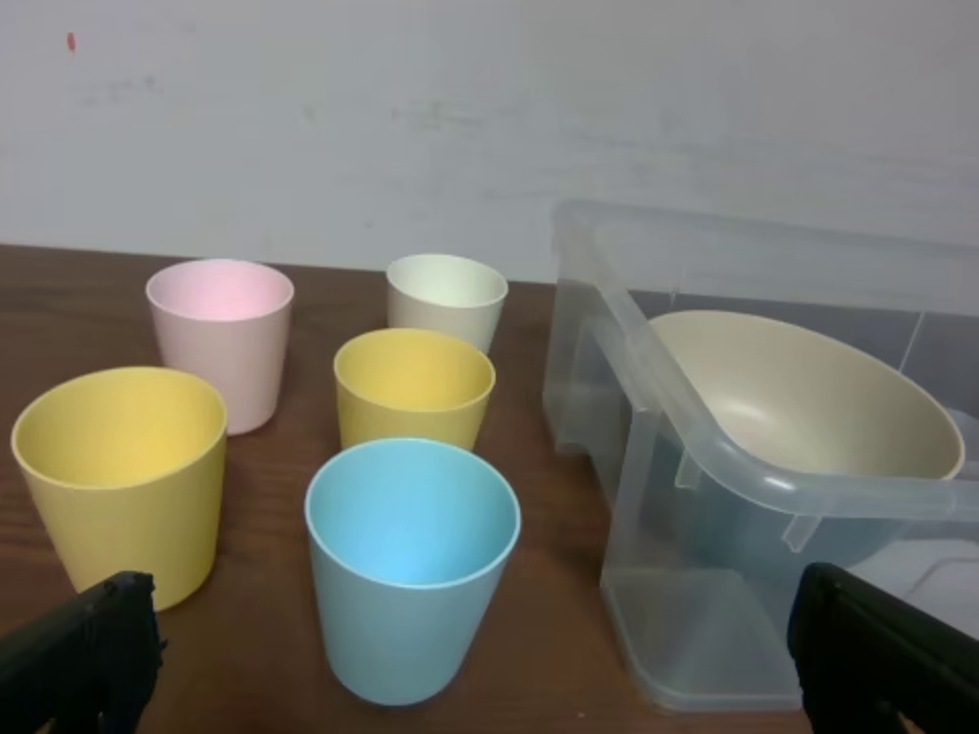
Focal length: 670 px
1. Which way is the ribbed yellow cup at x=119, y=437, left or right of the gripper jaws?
left
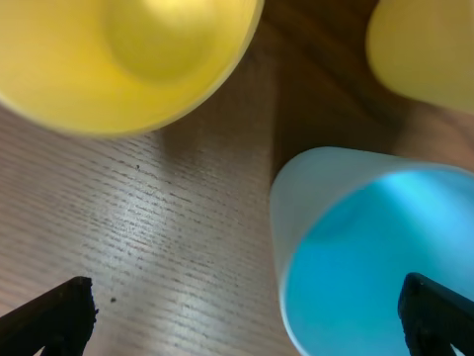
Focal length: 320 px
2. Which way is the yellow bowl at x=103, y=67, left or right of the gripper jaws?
left
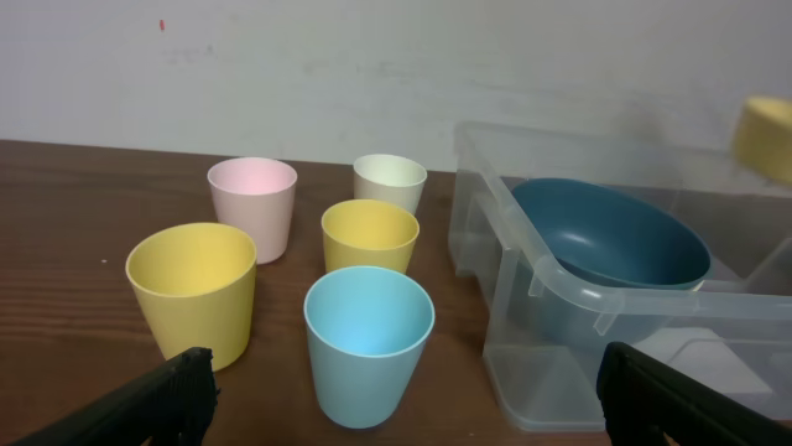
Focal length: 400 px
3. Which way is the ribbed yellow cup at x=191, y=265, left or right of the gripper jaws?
left
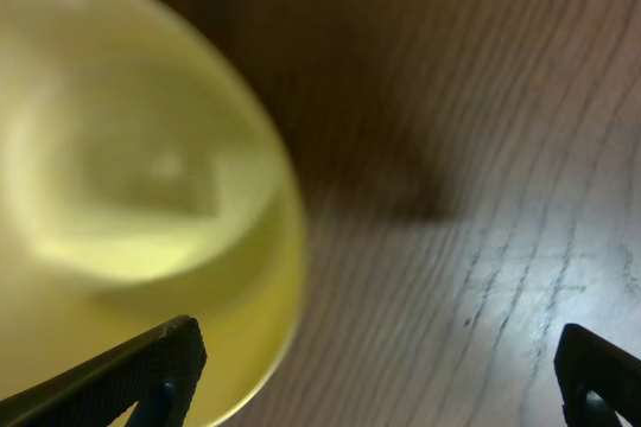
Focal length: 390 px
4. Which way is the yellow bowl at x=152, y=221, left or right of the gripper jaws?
left
